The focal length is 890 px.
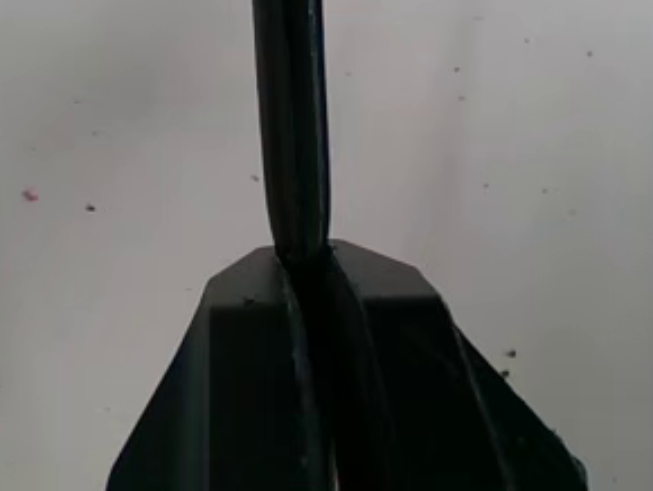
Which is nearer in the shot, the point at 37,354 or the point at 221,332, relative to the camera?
the point at 221,332

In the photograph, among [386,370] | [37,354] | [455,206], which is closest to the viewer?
[386,370]

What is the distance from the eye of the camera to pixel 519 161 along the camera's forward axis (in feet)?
0.912

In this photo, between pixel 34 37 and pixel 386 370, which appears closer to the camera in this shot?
pixel 386 370

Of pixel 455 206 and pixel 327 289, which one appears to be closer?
pixel 327 289

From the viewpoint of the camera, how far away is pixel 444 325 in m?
0.077

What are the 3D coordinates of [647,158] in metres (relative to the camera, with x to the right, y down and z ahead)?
(0.100, -0.028, 0.289)

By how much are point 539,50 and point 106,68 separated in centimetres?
14.9

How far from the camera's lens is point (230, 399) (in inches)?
2.69

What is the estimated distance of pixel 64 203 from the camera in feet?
0.766

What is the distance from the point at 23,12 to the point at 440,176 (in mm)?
145

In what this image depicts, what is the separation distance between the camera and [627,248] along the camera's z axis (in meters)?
0.264

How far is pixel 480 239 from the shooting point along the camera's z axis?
25.5 cm

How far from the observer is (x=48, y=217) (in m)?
0.230

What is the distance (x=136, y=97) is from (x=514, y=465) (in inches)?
8.53

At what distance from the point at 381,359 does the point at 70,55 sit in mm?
225

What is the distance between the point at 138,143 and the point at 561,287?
4.92 inches

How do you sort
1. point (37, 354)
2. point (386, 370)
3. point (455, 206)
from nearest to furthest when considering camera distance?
point (386, 370) → point (37, 354) → point (455, 206)

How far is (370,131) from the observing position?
274 mm

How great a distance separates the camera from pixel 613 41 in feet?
1.064

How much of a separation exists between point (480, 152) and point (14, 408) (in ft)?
0.515

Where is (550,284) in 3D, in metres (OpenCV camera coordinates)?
(0.060, 0.010, 0.250)

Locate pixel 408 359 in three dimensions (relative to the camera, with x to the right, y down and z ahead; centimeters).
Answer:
(0.6, 0.9, 7.3)
